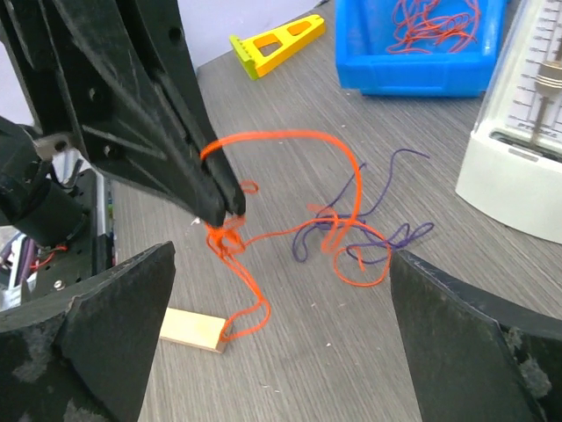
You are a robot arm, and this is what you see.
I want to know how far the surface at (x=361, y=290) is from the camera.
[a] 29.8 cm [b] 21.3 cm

a

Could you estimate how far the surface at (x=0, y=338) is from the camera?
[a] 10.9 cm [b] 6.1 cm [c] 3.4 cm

b

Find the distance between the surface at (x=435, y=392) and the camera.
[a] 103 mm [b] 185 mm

a

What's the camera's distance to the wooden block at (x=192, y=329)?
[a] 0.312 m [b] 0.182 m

a

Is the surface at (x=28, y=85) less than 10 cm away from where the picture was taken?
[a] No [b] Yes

a

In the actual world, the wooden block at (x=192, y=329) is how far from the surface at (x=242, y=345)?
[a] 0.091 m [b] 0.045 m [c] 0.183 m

b

